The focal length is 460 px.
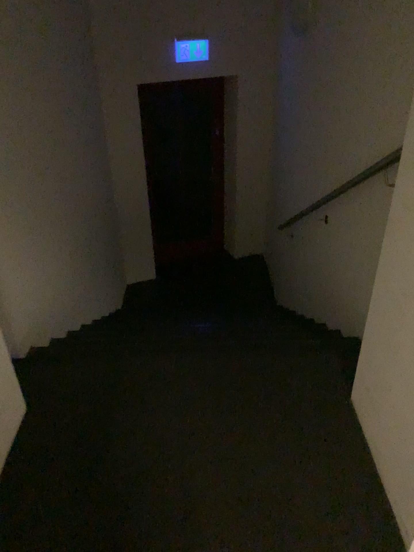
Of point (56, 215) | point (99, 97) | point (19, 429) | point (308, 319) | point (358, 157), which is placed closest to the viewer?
point (19, 429)

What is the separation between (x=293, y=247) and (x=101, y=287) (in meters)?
1.65

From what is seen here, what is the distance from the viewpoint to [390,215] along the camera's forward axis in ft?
4.37

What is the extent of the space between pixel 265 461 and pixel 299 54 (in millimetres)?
2894

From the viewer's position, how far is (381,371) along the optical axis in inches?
55.0

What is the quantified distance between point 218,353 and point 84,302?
151cm

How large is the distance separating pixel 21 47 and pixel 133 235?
2.82 metres

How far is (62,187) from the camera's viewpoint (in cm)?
287

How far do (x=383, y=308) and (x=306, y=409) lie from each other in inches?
20.9

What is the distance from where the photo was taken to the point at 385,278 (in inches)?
54.0

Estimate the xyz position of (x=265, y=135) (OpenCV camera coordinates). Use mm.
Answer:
(634, -1438, 4898)

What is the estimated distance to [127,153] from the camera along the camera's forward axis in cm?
449

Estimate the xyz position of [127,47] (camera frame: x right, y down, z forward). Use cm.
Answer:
(-69, -195, 401)

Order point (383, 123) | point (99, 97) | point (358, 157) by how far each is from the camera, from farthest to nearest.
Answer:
point (99, 97), point (358, 157), point (383, 123)

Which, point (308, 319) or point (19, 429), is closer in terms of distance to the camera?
point (19, 429)

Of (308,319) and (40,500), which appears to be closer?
(40,500)

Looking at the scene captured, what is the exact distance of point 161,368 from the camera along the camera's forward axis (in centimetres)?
193

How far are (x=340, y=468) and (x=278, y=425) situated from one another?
251 mm

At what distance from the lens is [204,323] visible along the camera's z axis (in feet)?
9.69

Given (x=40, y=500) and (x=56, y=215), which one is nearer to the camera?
(x=40, y=500)

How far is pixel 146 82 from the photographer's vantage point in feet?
13.8

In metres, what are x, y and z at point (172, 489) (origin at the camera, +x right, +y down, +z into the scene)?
(-0.11, 0.69, 1.44)

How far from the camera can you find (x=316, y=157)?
296 centimetres
